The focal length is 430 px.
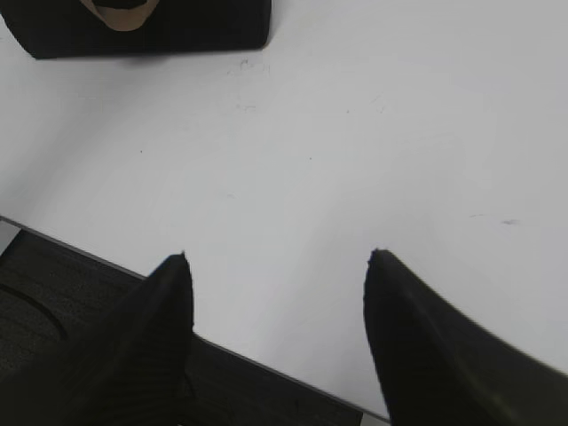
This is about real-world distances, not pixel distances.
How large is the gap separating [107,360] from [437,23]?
499 millimetres

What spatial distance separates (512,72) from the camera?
444mm

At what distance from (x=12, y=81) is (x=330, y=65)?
30.7cm

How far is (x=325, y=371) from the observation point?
0.297 metres

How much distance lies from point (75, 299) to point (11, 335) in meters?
0.167

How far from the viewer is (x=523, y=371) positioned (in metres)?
0.068

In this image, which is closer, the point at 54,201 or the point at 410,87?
the point at 54,201

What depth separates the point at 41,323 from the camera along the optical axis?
110.6cm

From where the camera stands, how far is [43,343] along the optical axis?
108.3 cm

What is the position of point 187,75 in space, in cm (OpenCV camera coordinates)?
(-9.6, -11.8, 42.7)

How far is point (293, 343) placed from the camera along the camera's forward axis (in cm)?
30.5

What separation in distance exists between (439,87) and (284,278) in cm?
24.9

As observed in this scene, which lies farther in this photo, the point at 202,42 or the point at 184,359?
the point at 202,42

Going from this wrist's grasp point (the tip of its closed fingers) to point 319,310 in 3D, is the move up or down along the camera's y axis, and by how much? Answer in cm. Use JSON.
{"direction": "down", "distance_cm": 5.7}

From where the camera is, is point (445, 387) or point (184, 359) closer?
point (445, 387)

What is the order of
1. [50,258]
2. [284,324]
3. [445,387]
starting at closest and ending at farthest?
1. [445,387]
2. [284,324]
3. [50,258]

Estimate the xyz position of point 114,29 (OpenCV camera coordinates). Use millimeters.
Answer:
(-151, -148, 388)

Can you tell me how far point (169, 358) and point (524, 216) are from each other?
345 mm

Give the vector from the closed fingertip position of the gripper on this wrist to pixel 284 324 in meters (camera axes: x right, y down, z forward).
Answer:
(0.000, 0.066, 0.190)

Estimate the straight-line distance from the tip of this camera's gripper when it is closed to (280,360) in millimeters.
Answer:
198

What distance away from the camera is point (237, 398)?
1000 millimetres

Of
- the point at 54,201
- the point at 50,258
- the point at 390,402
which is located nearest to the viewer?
the point at 390,402

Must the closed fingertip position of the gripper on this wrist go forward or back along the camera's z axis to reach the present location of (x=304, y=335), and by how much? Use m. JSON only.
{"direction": "forward", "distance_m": 0.187}

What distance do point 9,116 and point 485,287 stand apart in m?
0.429

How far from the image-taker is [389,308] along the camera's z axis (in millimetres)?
101

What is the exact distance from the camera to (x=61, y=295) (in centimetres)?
113.2

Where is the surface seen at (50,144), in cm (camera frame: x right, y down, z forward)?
(-20.5, -4.6, 38.2)
